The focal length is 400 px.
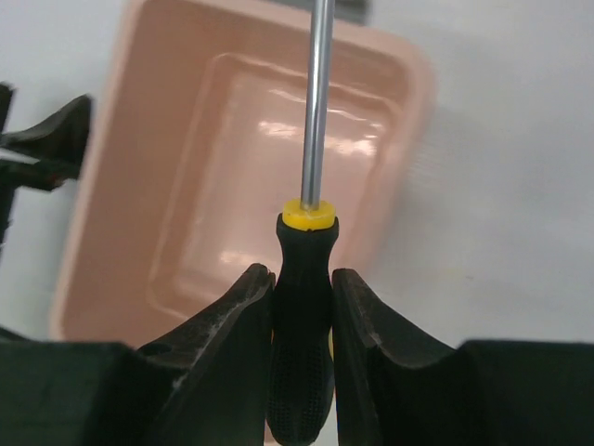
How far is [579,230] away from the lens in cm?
34.3

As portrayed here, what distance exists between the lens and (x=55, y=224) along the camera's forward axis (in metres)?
0.481

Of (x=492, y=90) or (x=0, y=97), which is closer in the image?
(x=492, y=90)

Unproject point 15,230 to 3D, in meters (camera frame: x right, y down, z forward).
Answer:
(-0.344, 0.010, 0.496)

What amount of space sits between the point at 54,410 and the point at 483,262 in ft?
1.268

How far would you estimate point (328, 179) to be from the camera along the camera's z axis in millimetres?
383

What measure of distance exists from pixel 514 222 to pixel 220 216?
0.283 meters

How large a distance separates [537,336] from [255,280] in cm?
34.8

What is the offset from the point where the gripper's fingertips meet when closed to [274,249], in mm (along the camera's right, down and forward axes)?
(-25, 9, 259)

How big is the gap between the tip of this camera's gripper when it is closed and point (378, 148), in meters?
0.249

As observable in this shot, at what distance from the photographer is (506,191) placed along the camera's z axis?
35.5 centimetres

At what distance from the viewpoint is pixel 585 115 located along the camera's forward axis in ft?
1.094

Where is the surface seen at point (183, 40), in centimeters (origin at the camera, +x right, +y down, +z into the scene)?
(-9.0, -14.5, 32.0)

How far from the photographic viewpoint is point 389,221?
1.257 ft

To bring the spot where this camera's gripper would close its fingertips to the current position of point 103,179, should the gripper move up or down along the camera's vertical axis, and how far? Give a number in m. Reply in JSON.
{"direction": "up", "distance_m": 0.051}

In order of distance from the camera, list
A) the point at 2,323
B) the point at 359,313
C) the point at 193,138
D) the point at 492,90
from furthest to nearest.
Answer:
the point at 2,323 → the point at 193,138 → the point at 492,90 → the point at 359,313

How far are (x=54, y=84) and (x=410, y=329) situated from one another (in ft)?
1.700

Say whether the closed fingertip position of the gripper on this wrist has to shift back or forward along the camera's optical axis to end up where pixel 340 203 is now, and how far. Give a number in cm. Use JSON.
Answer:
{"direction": "forward", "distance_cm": 23.3}

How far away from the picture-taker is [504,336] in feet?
1.202

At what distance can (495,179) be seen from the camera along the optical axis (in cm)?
35.6

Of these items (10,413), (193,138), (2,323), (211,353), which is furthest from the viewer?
(2,323)

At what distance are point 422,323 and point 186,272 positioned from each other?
9.85 inches

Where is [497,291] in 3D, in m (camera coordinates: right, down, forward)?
(0.186, 0.063, 0.365)

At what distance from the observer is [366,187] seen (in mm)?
375

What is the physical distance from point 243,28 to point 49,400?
11.53 inches

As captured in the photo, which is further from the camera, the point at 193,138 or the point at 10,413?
the point at 193,138

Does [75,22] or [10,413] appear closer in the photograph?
[10,413]
